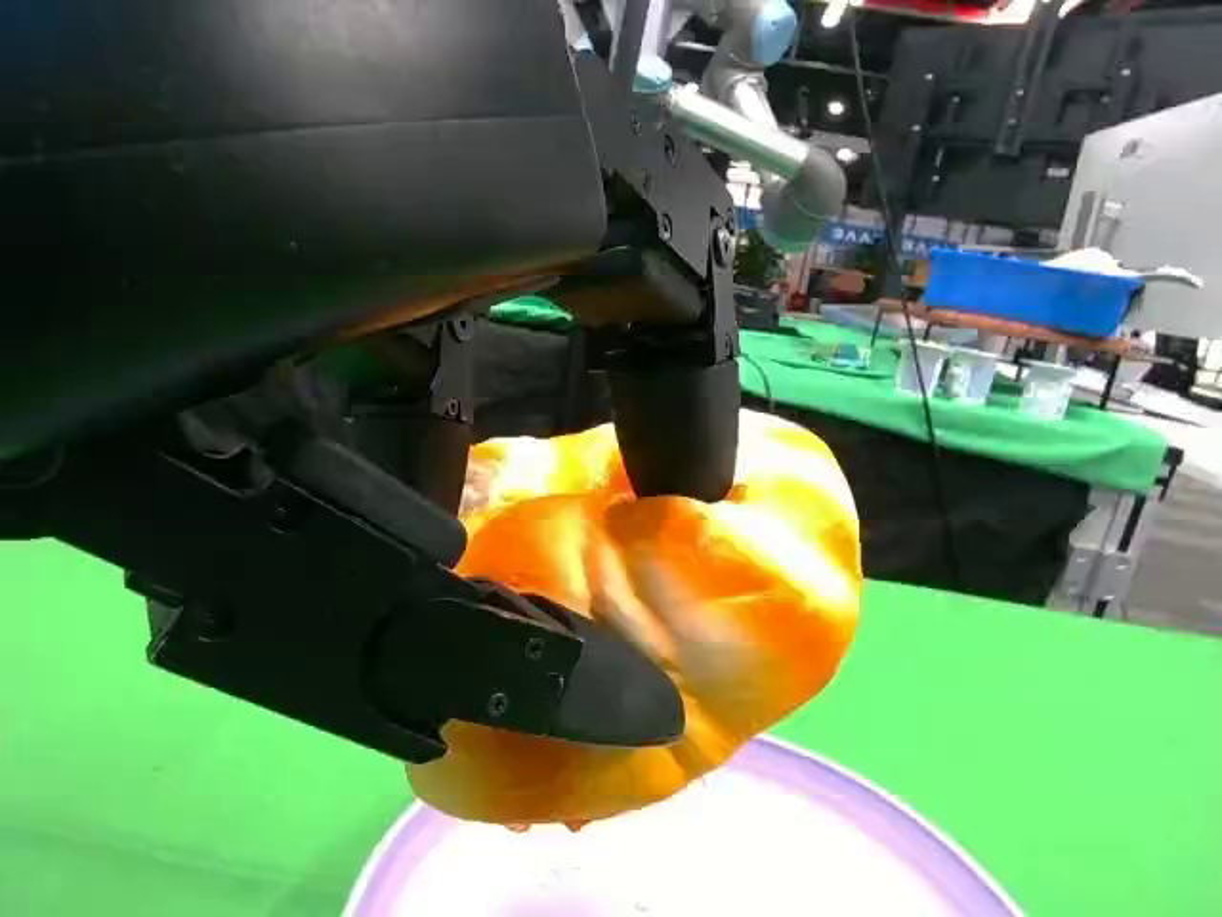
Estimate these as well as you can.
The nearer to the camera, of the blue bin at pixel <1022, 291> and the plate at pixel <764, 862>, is the plate.
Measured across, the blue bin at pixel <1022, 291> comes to 7 cm.
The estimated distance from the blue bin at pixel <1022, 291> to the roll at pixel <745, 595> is 90 cm.
